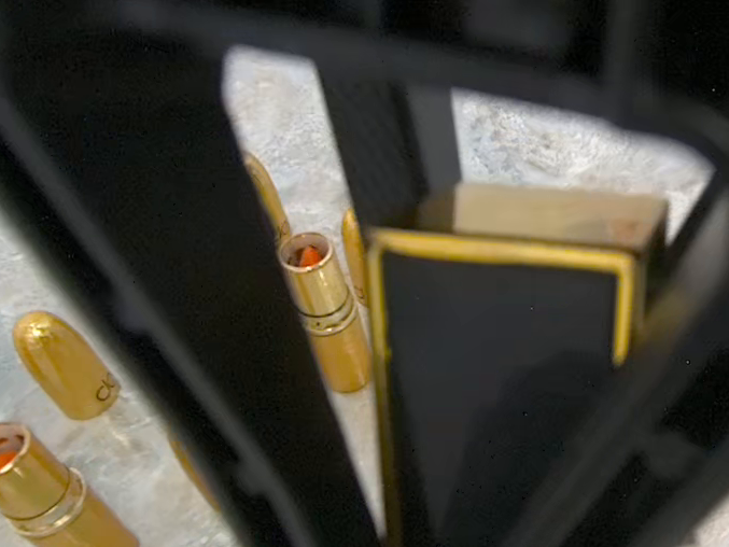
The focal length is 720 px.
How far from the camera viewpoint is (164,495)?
266 millimetres

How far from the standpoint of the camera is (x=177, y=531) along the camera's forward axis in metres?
0.256

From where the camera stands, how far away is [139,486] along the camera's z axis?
27.1 cm

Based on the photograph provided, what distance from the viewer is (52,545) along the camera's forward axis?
23.1 cm
